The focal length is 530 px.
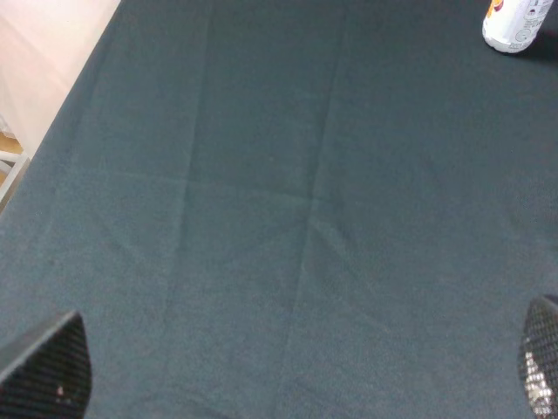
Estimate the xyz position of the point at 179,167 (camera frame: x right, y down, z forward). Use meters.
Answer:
(-0.082, -0.033, 0.438)

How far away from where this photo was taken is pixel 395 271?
39.1cm

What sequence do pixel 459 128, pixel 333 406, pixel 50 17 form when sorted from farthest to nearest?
pixel 50 17 > pixel 459 128 > pixel 333 406

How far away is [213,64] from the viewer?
19.81 inches

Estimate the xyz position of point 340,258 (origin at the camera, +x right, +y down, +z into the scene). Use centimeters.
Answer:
(4.6, 3.9, 39.6)

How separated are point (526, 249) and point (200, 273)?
245 millimetres

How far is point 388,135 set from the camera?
1.512 feet

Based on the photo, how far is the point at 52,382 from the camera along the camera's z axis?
9.7 centimetres

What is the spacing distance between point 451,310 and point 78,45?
0.645 m

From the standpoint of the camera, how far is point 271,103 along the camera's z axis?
47.8 cm

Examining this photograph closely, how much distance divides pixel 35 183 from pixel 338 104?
0.264 metres

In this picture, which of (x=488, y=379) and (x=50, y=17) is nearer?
(x=488, y=379)

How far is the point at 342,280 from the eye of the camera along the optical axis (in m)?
0.387

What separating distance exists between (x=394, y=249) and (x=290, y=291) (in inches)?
3.40

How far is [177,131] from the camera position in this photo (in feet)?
1.505

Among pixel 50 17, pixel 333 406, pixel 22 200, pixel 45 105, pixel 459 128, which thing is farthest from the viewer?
pixel 45 105

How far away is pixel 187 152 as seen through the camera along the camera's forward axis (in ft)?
1.466

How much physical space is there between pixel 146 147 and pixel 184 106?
0.054 m

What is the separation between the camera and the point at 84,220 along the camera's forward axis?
40.9cm

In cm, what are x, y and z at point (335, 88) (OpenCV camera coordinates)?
(5.2, -10.9, 49.0)

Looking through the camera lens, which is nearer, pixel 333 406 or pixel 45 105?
pixel 333 406

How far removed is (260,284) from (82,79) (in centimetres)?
26.2

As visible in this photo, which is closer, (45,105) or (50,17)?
(50,17)
